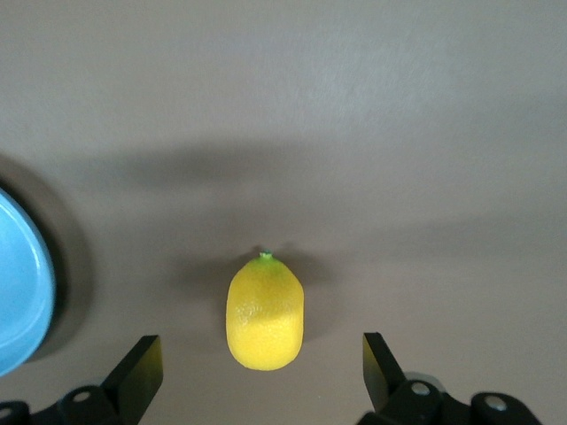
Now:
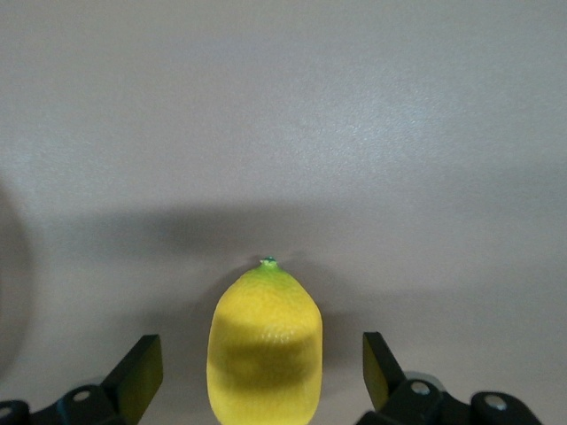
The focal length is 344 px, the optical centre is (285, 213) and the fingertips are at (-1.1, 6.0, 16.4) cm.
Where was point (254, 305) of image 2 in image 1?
[256, 287]
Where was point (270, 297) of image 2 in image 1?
[267, 280]
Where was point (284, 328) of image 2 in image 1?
[277, 302]
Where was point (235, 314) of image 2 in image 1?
[243, 293]
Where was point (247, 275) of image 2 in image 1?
[250, 264]
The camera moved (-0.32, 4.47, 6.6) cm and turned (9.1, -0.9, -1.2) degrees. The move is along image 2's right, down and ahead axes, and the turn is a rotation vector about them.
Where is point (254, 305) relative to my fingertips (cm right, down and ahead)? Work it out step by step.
Match in image 1: (256, 287)
Lens distortion: small
With the camera's turn undone = (256, 287) rotated by (-9.1, 0.9, 1.2) degrees = (258, 346)
Disparity in y = 346 - 305 = 41 px
Pixels from centre = 346 - 213 = 133 px
Depth = (focal length · move down - pixels from centre · move ahead) / disparity = (344 · 4.47 - 133 · 6.6) / 41 = (1537.68 - 877.8) / 41 = 659.88 / 41 = 16.1 cm
Right of the camera = (x - centre x) · depth / focal length = (254 - 285) · 16.1 / 344 = -1.5 cm
Down from the camera = (y - centre y) · depth / focal length = (305 - 213) · 16.1 / 344 = 4.3 cm
From the fingertips = (right, down, depth) - fingertips = (-1.5, 4.3, 16.1) - (-1.1, 6.0, 16.4) = (-0.4, -1.7, -0.3) cm
Between the fingers? maybe
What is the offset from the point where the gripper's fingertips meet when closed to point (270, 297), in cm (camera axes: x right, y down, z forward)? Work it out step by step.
Match in image 1: (267, 280)
Lens distortion: small
With the camera's turn undone = (267, 280) rotated by (-9.1, 0.9, 1.2) degrees = (270, 339)
Disparity in y = 339 - 297 = 42 px
Pixels from centre = 339 - 213 = 126 px
Depth = (focal length · move down - pixels from centre · move ahead) / disparity = (344 · 4.47 - 126 · 6.6) / 42 = (1537.68 - 831.6) / 42 = 706.08 / 42 = 16.8 cm
Right of the camera = (x - centre x) · depth / focal length = (270 - 285) · 16.8 / 344 = -0.7 cm
Down from the camera = (y - centre y) · depth / focal length = (297 - 213) · 16.8 / 344 = 4.1 cm
From the fingertips = (right, down, depth) - fingertips = (-0.7, 4.1, 16.8) - (-1.1, 6.0, 16.4) = (0.4, -1.9, 0.4) cm
Between the fingers? no
